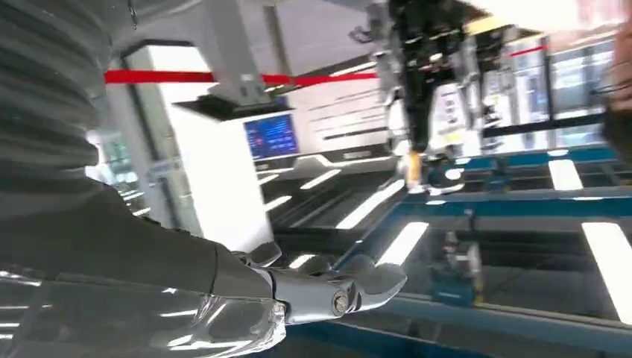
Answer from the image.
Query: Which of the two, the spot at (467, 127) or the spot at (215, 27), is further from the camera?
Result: spot at (467, 127)
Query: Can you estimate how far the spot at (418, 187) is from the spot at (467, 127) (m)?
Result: 0.42
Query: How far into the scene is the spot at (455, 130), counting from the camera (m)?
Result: 1.71
